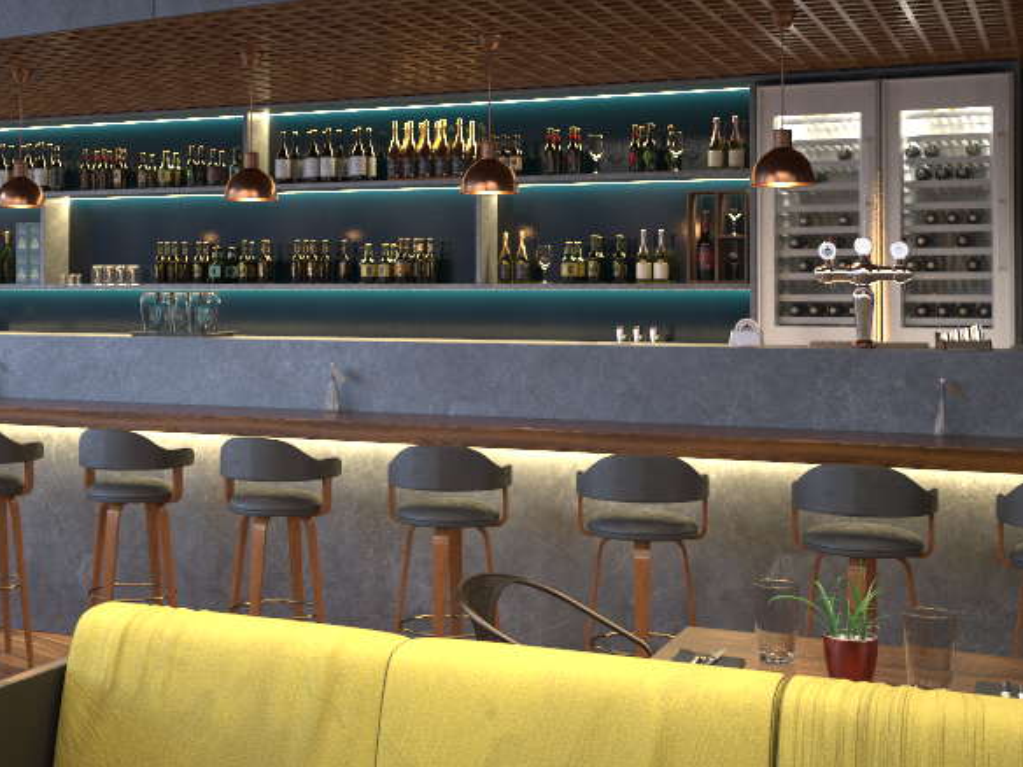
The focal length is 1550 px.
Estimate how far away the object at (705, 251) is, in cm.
800.5
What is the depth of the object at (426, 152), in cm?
866.0
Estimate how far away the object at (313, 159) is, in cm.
898.3
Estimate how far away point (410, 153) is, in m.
8.660
